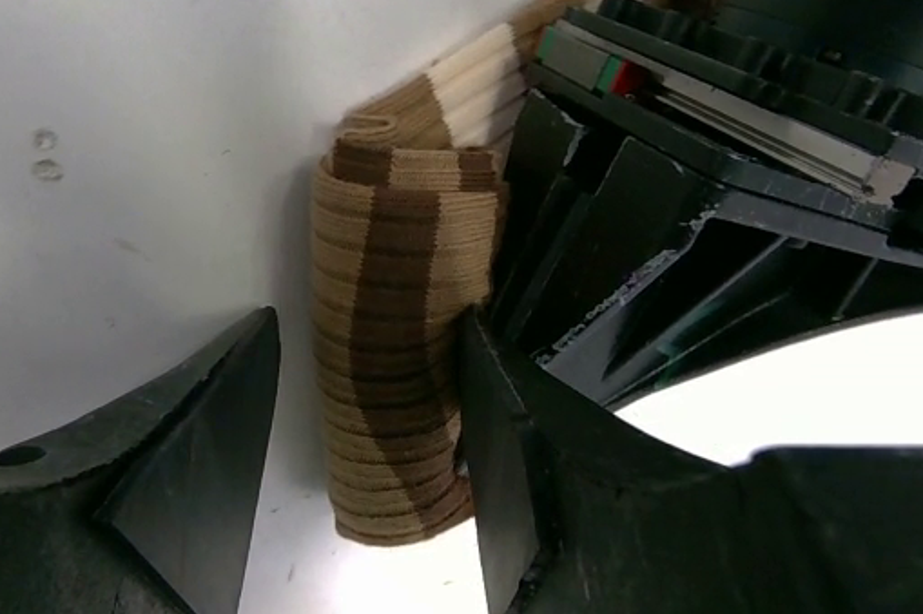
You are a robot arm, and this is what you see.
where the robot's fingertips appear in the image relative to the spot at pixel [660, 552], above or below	above
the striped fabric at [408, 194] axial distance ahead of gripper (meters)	0.01
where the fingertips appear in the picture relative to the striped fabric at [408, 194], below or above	below
